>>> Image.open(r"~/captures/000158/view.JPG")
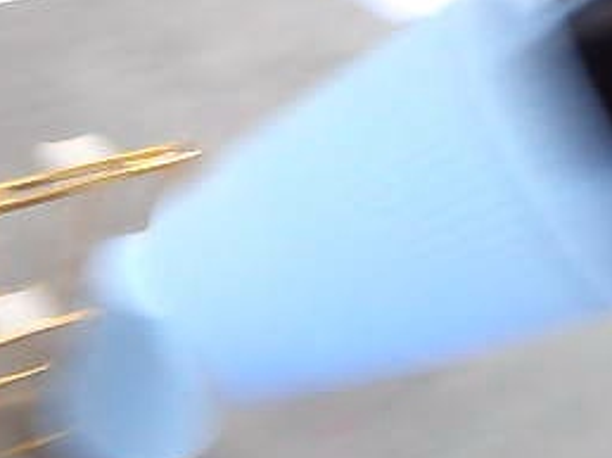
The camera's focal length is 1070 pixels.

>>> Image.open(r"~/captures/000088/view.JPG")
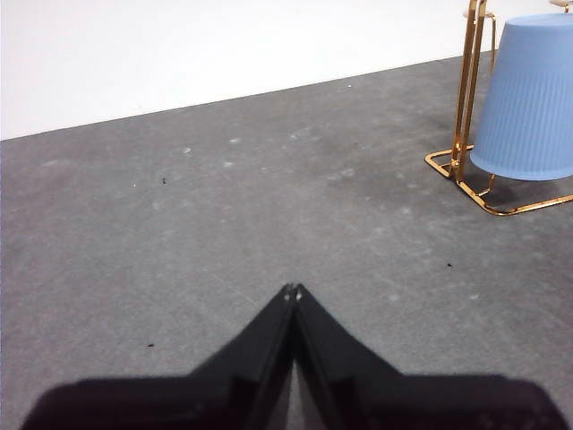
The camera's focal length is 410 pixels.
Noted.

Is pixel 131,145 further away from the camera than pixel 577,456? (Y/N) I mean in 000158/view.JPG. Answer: Y
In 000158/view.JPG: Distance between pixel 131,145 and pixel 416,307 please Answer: My estimate is 556 millimeters.
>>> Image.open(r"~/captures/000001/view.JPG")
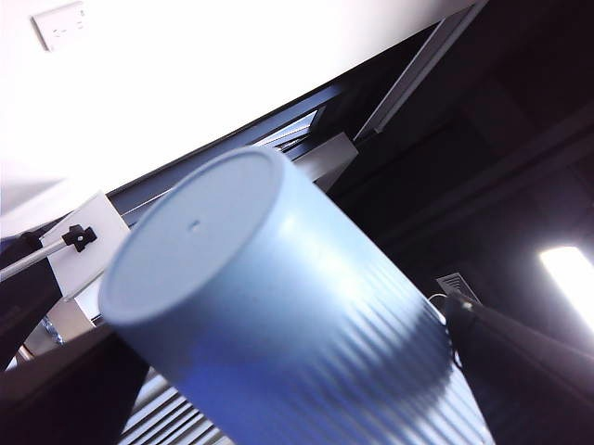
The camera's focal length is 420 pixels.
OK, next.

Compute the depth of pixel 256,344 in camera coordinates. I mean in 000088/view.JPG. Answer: Roughly 91 millimeters from the viewpoint.
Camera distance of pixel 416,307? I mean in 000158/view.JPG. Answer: That's 301 millimeters.
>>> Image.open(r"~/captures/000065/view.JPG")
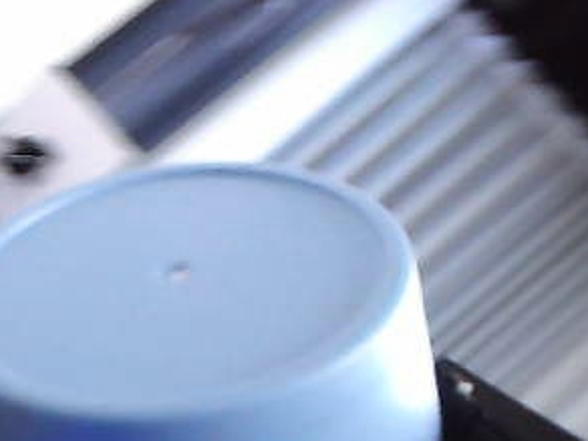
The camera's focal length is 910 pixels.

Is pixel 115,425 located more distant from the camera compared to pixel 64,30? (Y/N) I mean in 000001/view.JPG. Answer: N
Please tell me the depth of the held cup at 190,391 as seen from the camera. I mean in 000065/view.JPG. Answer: It's roughly 89 millimeters from the lens.
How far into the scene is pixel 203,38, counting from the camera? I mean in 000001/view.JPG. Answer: About 953 millimeters from the camera.
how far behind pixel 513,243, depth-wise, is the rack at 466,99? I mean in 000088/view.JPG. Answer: Looks like 85 millimeters.
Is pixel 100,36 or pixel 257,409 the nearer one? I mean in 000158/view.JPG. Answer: Pretty sure it's pixel 257,409.
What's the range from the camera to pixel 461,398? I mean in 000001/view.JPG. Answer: Roughly 103 millimeters.
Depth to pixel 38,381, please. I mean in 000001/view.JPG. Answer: That's 73 millimeters.
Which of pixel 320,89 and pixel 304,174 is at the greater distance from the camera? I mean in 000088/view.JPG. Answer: Pixel 320,89, by depth.
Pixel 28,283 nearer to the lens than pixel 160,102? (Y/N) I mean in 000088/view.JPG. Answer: Y
